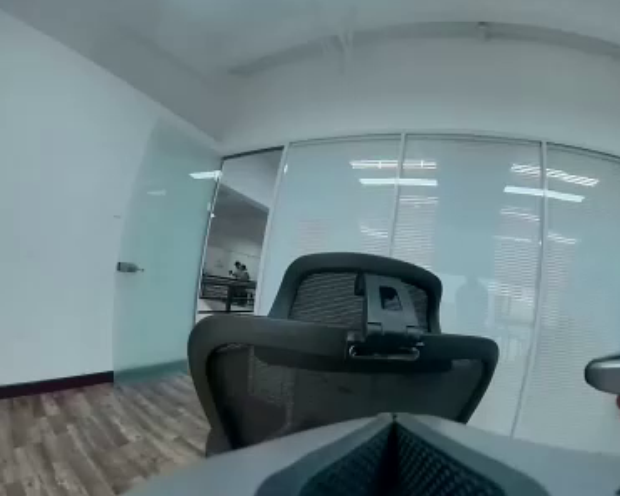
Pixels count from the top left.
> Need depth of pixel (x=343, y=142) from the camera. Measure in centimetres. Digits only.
211
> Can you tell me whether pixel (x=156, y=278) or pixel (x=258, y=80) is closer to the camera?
pixel (x=156, y=278)
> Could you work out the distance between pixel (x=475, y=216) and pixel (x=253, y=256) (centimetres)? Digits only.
214
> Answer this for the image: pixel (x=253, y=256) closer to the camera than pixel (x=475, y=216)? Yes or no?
no
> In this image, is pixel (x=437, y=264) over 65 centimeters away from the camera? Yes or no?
yes
